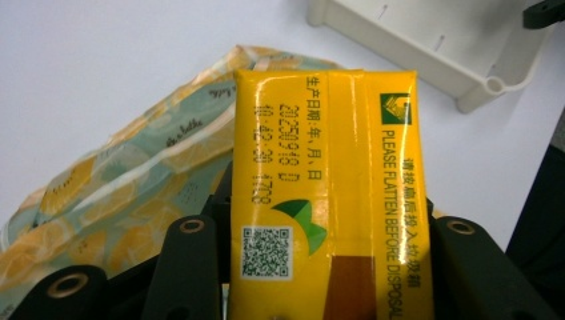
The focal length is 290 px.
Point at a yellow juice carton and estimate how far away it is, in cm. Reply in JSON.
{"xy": [331, 236], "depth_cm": 6.9}
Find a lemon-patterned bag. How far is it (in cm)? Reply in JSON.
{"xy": [95, 219], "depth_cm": 15.3}
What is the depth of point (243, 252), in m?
0.069
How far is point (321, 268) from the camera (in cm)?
6.8
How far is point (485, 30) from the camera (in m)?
0.288
